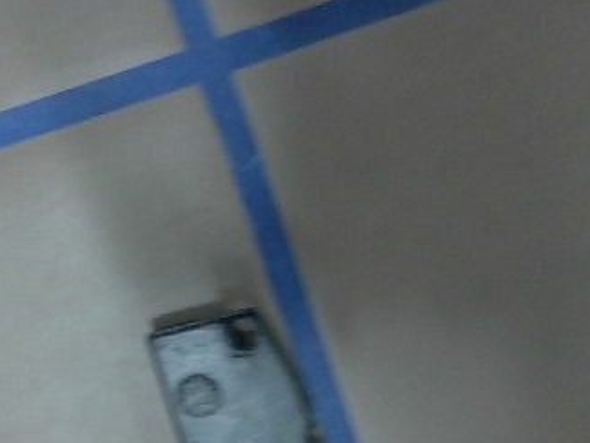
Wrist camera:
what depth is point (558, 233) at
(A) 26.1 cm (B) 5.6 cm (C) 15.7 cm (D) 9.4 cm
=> (A)
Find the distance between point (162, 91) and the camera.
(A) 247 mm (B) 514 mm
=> (A)
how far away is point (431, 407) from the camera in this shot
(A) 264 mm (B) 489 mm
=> (A)
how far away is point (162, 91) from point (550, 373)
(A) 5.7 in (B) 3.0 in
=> (A)
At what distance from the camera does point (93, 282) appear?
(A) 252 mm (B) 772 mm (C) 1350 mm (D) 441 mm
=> (A)
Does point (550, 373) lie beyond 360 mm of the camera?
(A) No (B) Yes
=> (A)
